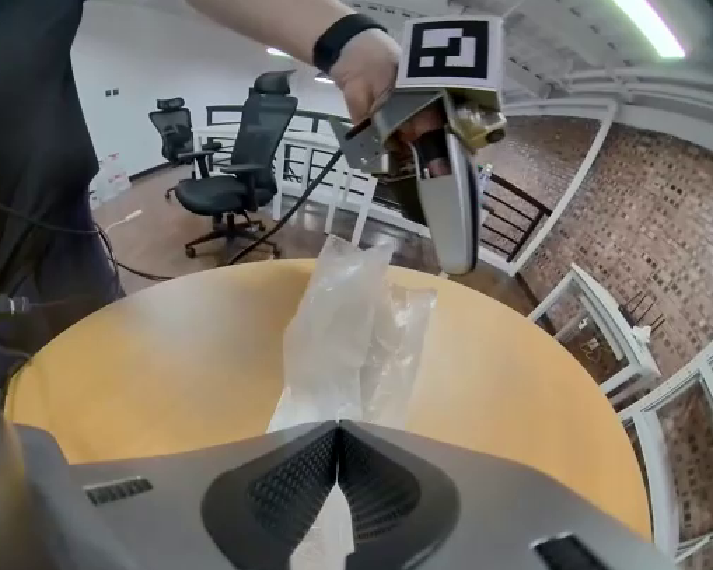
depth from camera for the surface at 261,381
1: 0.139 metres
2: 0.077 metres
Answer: 1
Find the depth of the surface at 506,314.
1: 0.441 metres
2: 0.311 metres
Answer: 2
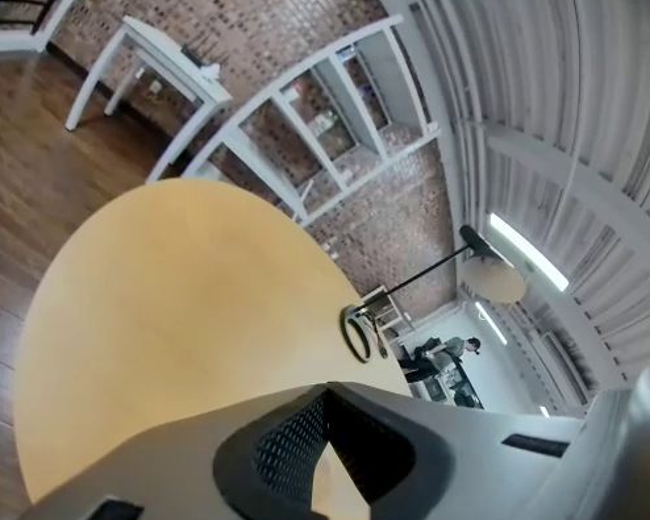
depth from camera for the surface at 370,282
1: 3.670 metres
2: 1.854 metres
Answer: 1
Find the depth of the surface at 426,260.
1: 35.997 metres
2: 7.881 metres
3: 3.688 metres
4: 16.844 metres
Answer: 3
